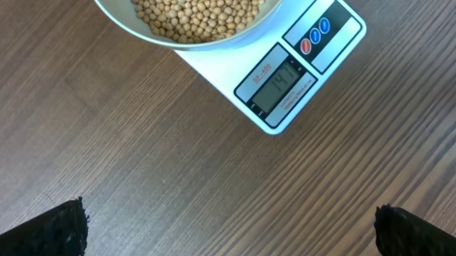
the scale located at column 270, row 73 side-to-side offset from the jaws:
Right: 3.0 cm
the scale located at column 270, row 73 forward separation from the fingertips along the tool axis:
21.9 cm
